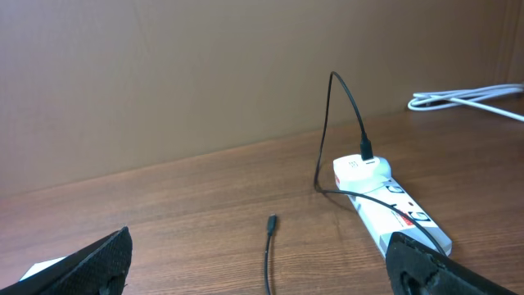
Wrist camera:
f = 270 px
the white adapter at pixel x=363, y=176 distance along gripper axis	217 mm.
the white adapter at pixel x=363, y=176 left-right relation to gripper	Right.
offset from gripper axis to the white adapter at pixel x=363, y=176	129 mm to the right, 101 mm down.
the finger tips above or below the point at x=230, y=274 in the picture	Above.
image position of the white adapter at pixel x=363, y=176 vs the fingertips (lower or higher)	Higher.
